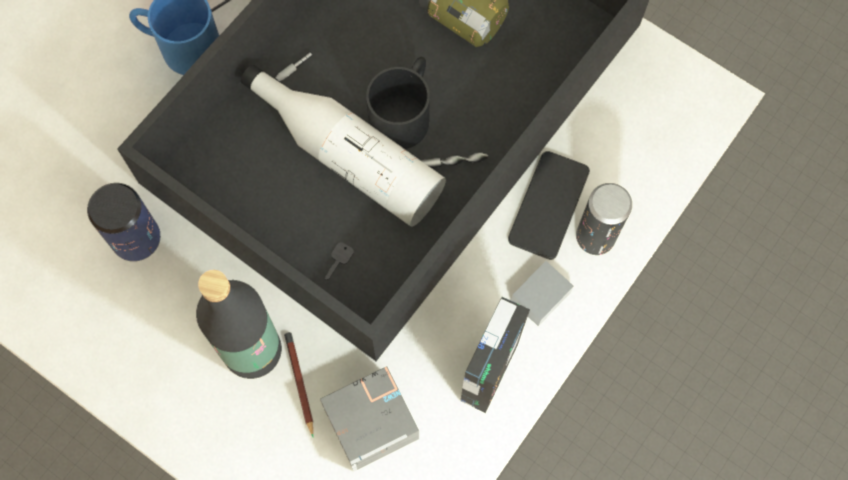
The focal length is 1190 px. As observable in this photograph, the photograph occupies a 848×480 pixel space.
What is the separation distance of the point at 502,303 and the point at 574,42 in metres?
0.474

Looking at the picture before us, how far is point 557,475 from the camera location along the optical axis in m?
2.104

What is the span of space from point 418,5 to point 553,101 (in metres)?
0.288

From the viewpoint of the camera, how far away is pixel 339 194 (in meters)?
1.576

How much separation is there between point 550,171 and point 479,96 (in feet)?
0.476

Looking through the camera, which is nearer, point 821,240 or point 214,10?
point 214,10

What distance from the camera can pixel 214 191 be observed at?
62.07 inches

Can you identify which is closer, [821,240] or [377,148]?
[377,148]

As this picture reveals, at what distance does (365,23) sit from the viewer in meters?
1.655

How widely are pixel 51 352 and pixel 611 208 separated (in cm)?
72.6

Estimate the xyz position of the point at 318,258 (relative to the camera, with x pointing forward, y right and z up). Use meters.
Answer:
(1.548, -0.137, -0.024)

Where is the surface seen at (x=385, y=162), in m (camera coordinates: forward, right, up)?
(1.508, -0.049, 0.098)

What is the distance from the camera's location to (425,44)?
1.645m

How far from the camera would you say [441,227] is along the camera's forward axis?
1.562m

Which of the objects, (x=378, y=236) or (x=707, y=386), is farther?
(x=707, y=386)

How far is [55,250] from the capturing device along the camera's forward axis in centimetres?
155.3

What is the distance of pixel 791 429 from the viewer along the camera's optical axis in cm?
213.1
